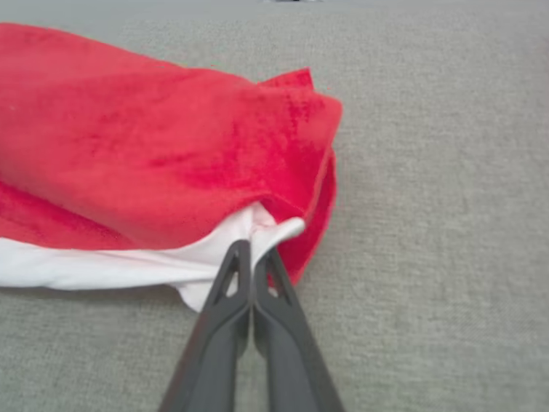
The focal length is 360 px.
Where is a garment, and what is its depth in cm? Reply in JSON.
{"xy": [83, 140], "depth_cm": 14.3}
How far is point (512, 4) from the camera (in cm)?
26.1
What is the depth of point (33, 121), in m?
0.143
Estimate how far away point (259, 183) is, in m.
0.134
